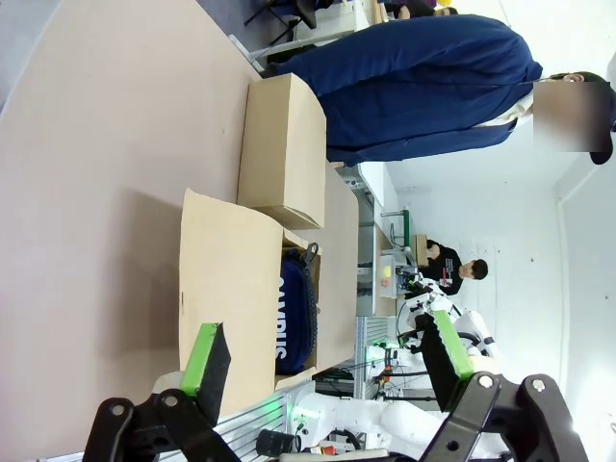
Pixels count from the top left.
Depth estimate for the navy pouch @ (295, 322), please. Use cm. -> It's about 59.1 centimetres away.
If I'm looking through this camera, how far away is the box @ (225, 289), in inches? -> It's 14.9 inches away.
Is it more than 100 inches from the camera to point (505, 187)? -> yes
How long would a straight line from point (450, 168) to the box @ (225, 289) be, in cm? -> roughly 363.6 centimetres
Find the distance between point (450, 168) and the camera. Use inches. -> 138.9 inches or so.
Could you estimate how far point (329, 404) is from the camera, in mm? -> I'd say 1005 millimetres.
